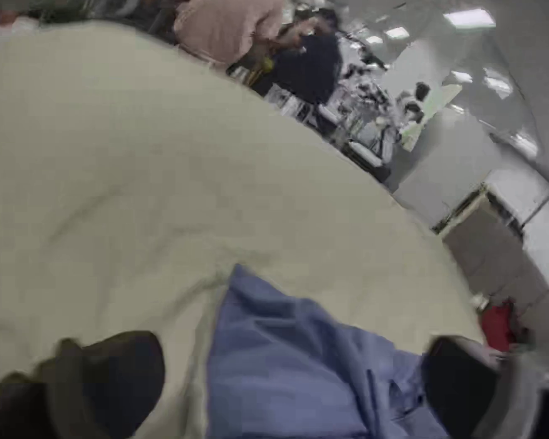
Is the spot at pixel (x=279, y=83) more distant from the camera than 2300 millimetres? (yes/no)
no

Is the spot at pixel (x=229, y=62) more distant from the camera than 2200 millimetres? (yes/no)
no

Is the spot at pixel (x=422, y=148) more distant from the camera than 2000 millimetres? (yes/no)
yes

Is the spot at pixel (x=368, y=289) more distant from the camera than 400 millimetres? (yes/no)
no

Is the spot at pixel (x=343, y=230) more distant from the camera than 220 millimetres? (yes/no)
yes

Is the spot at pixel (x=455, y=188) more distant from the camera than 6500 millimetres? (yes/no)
no

